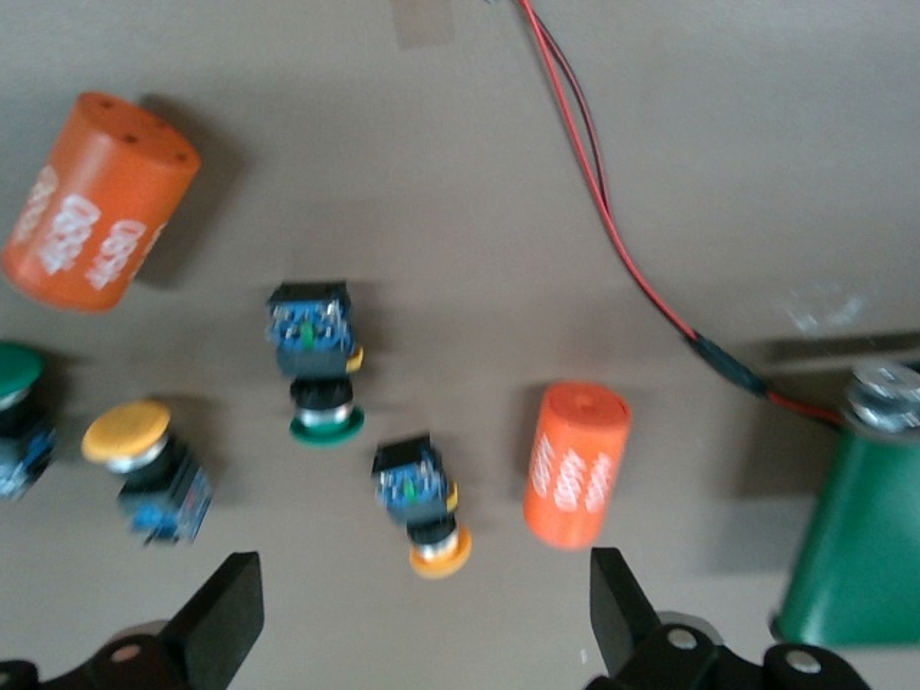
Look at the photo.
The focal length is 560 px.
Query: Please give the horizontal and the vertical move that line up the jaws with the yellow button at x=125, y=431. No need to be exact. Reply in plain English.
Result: The offset is 6 inches to the left and 0 inches up.
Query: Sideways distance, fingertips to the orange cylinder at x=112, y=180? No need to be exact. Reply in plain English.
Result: 5 inches to the left, roughly.
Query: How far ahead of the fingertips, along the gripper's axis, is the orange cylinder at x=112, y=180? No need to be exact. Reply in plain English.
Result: It's 2 inches.
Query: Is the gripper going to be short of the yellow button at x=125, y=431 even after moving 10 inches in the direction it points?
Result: nope
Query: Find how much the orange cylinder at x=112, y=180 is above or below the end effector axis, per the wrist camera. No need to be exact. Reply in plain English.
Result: That's 5 inches up, gripper frame.
